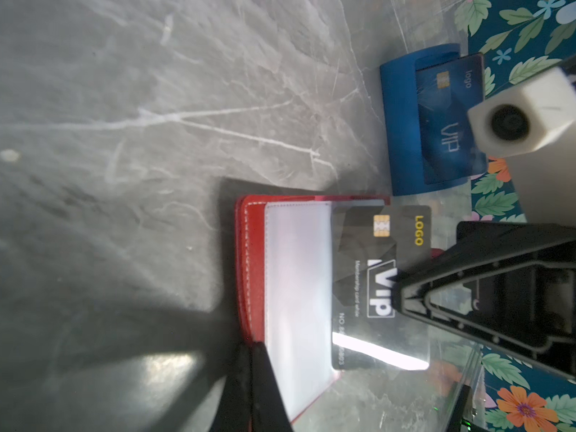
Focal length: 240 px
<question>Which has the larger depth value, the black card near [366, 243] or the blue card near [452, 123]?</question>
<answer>blue card</answer>
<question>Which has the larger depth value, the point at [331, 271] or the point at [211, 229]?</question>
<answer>point at [331, 271]</answer>
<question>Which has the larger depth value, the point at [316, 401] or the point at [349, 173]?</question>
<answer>point at [349, 173]</answer>
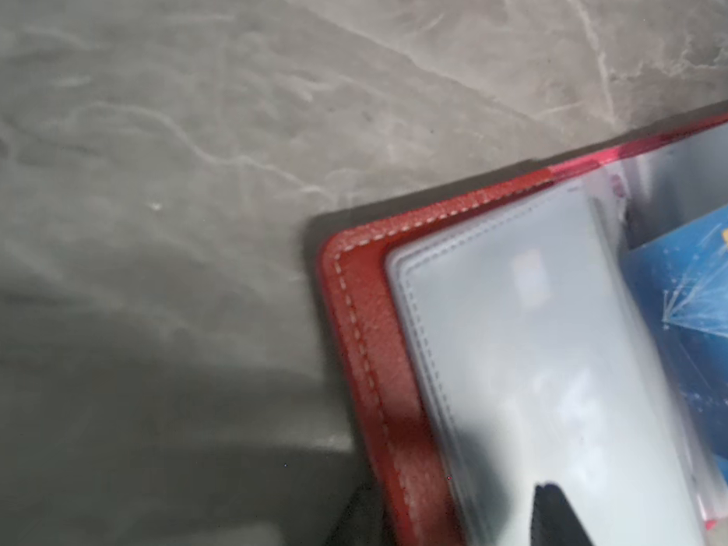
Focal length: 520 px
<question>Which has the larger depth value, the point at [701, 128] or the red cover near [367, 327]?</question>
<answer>point at [701, 128]</answer>
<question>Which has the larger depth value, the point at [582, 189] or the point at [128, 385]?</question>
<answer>point at [582, 189]</answer>
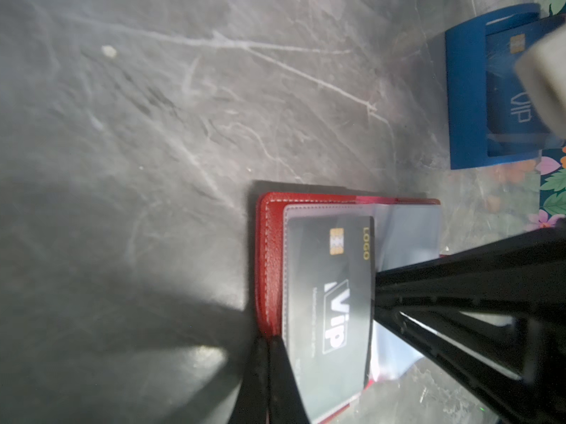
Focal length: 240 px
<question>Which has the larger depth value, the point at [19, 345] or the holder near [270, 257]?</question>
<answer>holder near [270, 257]</answer>
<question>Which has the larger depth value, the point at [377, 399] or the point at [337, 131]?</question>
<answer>point at [377, 399]</answer>
